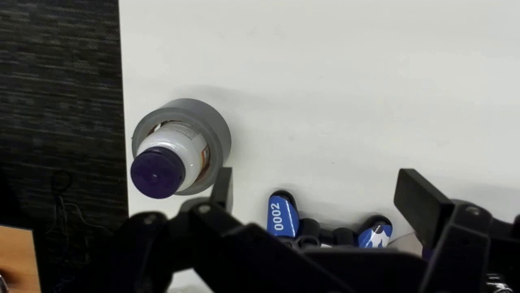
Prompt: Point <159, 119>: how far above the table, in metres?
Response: Roughly 0.051 m.

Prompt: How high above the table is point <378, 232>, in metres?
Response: Roughly 0.032 m.

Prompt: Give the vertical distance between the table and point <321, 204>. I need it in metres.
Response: Roughly 0.000 m.

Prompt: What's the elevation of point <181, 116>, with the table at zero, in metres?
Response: Roughly 0.053 m.

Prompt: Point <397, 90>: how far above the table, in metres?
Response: Roughly 0.000 m.

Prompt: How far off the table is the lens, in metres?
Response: Roughly 0.342 m.

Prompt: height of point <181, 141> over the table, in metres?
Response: Roughly 0.091 m.

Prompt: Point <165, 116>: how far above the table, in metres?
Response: Roughly 0.052 m.

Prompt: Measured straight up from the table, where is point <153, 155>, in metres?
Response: Roughly 0.119 m.

